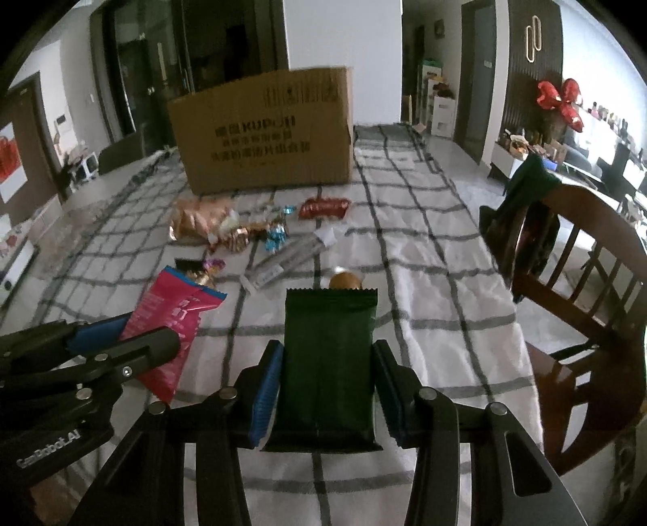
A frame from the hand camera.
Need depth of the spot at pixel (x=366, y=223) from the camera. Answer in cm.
24.6 centimeters

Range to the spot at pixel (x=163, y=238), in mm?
261 millimeters

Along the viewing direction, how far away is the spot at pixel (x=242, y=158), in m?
0.275 meters

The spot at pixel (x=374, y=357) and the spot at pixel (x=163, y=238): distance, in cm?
28.7 centimeters

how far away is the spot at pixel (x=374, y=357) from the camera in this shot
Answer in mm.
107 millimeters

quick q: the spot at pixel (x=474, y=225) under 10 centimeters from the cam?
nope

